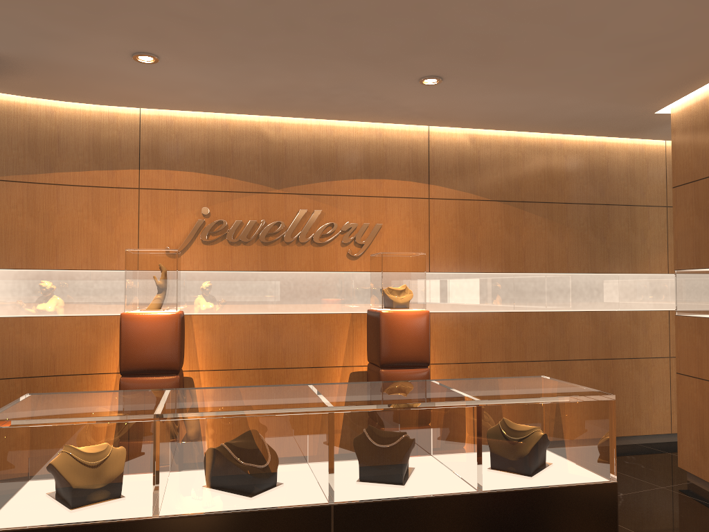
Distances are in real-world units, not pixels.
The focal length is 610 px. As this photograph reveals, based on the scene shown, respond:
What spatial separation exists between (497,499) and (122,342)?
129 inches

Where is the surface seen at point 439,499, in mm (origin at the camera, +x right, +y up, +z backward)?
(340, -935, -2463)

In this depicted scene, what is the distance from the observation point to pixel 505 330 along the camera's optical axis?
6.33 m

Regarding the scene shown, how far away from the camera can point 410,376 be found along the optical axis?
5.24 meters

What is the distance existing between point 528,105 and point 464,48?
153cm

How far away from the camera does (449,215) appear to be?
20.5 ft

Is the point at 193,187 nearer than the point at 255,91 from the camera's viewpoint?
No

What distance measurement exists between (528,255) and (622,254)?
1.11 metres

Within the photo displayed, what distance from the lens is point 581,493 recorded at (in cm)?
260

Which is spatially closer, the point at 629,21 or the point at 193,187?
the point at 629,21

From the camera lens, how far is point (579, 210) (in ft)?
21.6

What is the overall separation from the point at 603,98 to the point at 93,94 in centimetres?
431

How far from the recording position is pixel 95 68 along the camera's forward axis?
453cm

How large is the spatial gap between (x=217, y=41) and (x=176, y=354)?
2.37 m

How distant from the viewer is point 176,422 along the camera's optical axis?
226 centimetres

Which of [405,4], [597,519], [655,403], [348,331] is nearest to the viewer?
[597,519]

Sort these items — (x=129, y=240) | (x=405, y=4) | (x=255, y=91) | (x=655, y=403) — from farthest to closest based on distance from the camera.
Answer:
(x=655, y=403) > (x=129, y=240) > (x=255, y=91) > (x=405, y=4)

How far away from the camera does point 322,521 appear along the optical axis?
7.73 ft

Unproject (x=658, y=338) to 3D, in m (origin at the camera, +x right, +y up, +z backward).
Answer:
(3.34, -0.79, -6.73)

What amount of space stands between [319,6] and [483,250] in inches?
135

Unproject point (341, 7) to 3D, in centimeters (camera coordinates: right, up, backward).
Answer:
(-7, 150, -356)

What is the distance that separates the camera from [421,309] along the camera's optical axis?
17.5 ft
